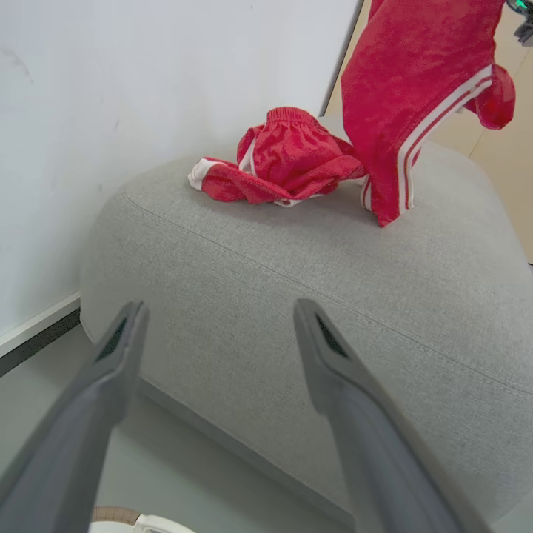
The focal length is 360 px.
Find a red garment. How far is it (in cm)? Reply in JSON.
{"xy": [296, 160], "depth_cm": 35.8}
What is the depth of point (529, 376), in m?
0.311
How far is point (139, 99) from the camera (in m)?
0.561
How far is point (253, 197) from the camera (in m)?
0.390
